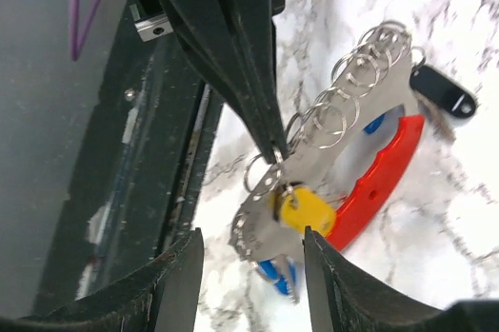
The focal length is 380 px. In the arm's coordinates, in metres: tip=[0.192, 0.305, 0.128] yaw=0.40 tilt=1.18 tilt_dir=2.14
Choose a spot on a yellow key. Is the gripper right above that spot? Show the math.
Yellow key: pixel (305, 210)
Where the gripper would land: (325, 263)
Gap right in the image ≈ 0.006 m, after correcting for the viewing angle (in raw pixels, the point is left of the landing spot)
Gap up in the image ≈ 0.022 m
Image right, in the arm's axes = (cos(yaw), sin(yaw)) = (cos(0.40), sin(0.40)) = (0.921, 0.389)
Image up, in the arm's axes = (-sin(yaw), cos(yaw)) = (-0.389, 0.921)
Move = gap right · image right + gap up · image up = 0.006 · (0.921, 0.389) + 0.022 · (-0.389, 0.921) = (-0.003, 0.023) m
Goal = tip + move = (0.192, 0.305) + (-0.003, 0.023) = (0.189, 0.328) m
Distance to move = √((-0.003)² + 0.023²) = 0.023 m
Lined up (within 0.02 m)? 0.023 ≥ 0.02, so no
